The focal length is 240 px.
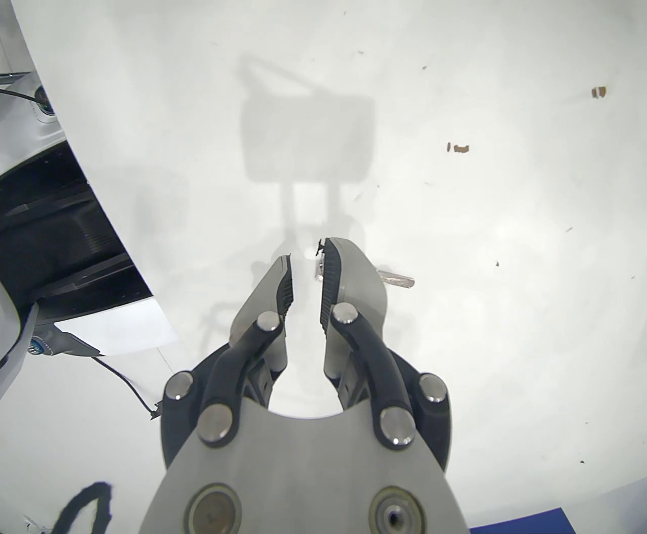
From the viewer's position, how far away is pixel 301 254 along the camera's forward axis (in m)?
0.154

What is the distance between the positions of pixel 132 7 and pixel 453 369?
1.004 ft

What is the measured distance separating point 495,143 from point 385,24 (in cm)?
8.2

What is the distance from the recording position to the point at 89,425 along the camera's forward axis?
1.283m

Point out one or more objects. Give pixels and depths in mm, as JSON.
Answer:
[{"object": "counter", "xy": [455, 354], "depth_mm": 182}, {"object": "key", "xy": [399, 279], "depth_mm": 157}]

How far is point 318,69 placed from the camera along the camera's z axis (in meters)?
0.115

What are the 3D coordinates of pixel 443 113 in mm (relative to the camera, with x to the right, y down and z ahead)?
(67, -75, 119)

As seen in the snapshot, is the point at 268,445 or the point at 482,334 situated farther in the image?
the point at 482,334

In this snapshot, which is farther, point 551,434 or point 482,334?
point 551,434

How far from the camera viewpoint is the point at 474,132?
0.122 metres

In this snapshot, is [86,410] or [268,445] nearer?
[268,445]

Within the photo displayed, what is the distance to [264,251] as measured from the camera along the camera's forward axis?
15.4cm

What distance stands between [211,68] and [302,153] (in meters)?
0.061

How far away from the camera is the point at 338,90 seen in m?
0.118

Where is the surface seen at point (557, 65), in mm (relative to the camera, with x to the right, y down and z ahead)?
(126, -98, 106)

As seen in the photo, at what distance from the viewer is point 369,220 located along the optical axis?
0.143 meters

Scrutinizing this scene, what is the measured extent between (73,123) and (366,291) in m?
0.184

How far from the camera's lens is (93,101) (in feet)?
0.404
